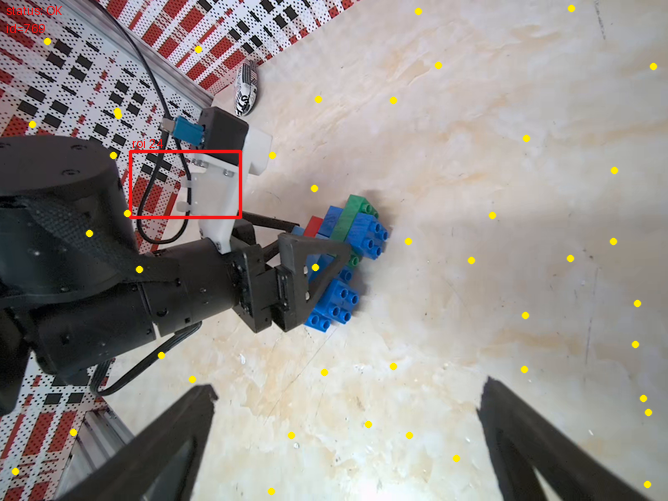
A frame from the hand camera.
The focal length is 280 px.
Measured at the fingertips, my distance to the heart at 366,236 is 18.4 cm.
